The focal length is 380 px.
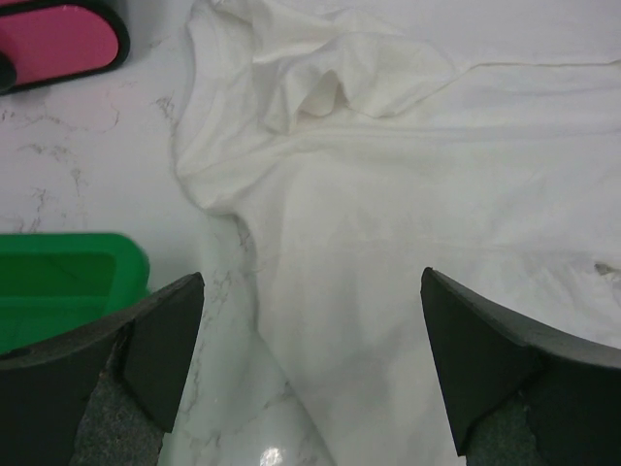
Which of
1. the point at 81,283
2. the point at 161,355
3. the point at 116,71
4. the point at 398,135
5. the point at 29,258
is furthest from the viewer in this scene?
the point at 116,71

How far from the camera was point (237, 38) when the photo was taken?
1.059 feet

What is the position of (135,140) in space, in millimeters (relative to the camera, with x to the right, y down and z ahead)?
(-136, -71, 284)

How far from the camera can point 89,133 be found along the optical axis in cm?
28.9

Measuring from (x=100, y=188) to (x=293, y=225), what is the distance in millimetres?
141

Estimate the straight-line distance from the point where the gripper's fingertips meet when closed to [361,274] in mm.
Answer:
85

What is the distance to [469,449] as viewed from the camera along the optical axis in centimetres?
10.6

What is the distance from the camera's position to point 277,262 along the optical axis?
23.4 cm

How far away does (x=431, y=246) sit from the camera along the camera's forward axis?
23.5cm

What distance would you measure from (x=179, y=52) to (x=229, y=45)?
4.5 cm

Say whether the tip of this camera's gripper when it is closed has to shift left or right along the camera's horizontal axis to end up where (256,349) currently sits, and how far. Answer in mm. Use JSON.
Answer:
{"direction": "left", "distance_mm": 32}

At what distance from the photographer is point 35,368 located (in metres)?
0.06

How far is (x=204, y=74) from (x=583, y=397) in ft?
1.06

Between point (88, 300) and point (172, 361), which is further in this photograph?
point (88, 300)

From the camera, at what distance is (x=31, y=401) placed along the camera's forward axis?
0.195 ft

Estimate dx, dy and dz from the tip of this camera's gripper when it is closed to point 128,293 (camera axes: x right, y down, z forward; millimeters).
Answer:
(-81, 7, 17)

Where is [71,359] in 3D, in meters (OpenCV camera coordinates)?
(-0.045, 0.023, 0.069)

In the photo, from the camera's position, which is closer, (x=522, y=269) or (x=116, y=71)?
(x=522, y=269)

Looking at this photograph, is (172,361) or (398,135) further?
(398,135)

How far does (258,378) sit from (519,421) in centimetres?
15.1

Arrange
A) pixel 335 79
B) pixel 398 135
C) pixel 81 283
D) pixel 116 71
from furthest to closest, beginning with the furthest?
pixel 116 71 → pixel 398 135 → pixel 335 79 → pixel 81 283

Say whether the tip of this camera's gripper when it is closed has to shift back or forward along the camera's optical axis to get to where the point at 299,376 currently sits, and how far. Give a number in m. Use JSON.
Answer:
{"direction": "forward", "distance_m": 0.055}

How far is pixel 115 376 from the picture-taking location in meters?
0.08

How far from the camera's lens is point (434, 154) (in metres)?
0.27

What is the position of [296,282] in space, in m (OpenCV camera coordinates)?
(-0.012, 0.029, 0.228)

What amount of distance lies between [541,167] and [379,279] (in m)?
0.14

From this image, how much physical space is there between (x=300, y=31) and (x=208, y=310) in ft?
0.73
